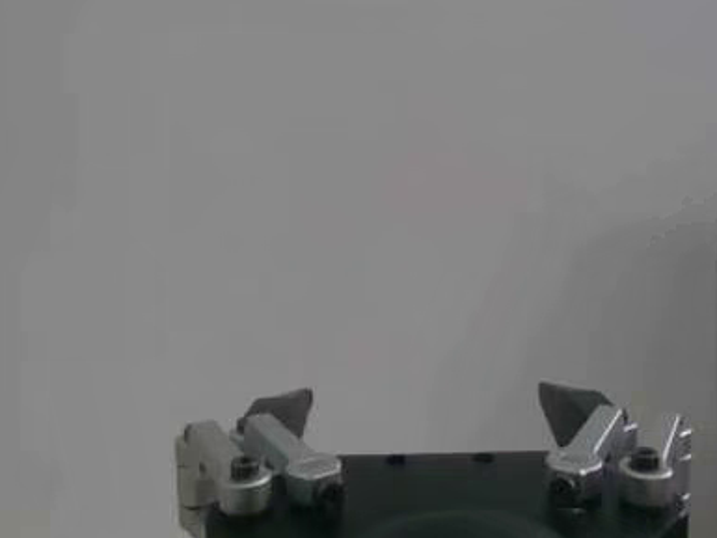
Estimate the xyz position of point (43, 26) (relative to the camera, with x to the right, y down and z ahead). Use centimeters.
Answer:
(-24.6, -19.0, 50.5)

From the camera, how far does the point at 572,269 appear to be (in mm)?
570

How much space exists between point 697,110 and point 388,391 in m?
0.424

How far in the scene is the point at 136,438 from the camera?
1.682 ft

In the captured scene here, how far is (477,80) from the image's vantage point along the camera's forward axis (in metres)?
0.565

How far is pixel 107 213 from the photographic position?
1.678 feet

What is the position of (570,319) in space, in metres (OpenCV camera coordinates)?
(0.200, 0.047, 0.567)

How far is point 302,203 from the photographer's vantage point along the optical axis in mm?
537

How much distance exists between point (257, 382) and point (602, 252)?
1.116ft

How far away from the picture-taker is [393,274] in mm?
546

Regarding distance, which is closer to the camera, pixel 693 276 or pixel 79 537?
pixel 79 537

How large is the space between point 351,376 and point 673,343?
317 millimetres

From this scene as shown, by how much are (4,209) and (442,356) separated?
0.371 metres

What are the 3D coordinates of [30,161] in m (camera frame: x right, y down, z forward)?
(-0.253, -0.084, 0.501)

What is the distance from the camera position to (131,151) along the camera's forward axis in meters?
0.514

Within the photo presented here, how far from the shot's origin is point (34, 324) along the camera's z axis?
19.89 inches

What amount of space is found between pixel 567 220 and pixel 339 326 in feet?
0.778

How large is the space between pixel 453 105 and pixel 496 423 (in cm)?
29.3

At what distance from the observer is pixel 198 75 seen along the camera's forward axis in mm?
523
